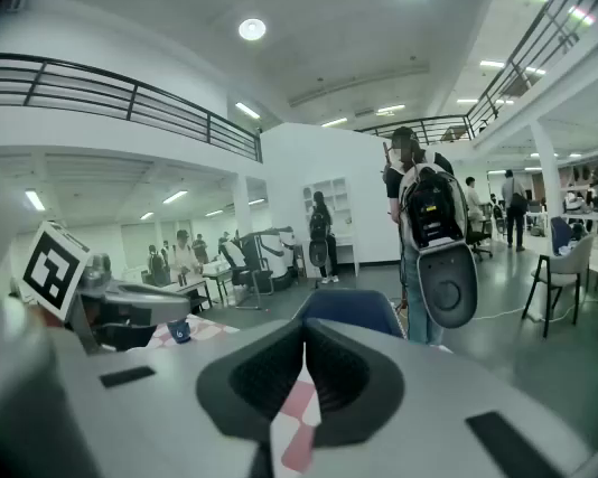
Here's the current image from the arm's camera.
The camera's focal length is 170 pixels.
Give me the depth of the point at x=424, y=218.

71.1 centimetres

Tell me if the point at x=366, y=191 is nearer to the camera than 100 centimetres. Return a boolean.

False

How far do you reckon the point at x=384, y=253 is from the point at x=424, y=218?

262.5 centimetres

